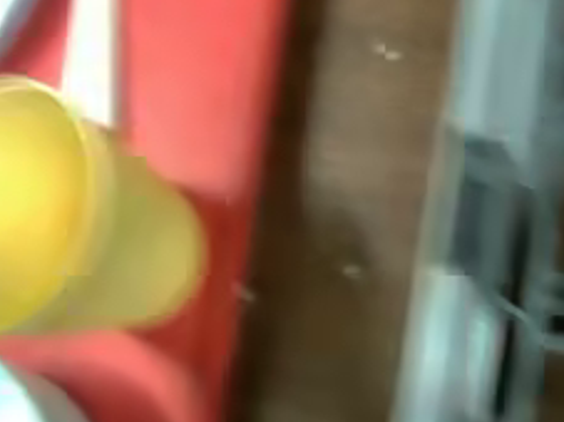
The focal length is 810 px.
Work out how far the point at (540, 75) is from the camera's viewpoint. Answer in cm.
about 20.3cm
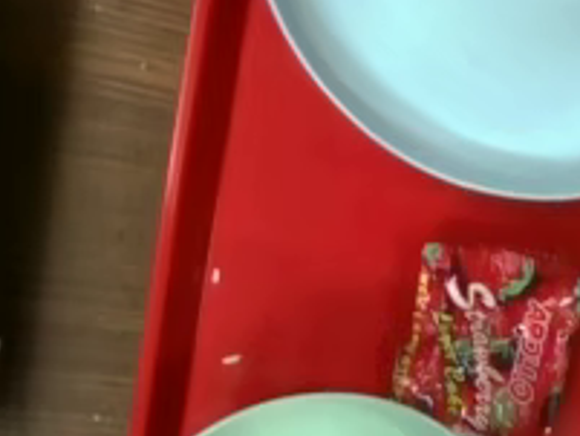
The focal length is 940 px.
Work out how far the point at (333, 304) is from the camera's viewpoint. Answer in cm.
about 30.3cm
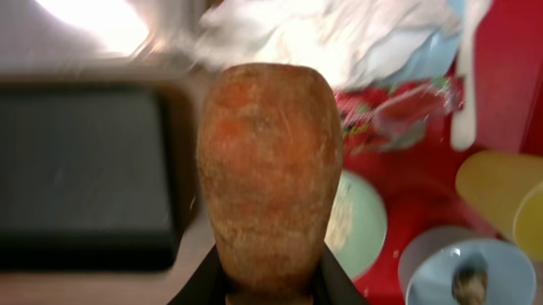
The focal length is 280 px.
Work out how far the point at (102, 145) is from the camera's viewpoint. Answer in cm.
about 27.1cm
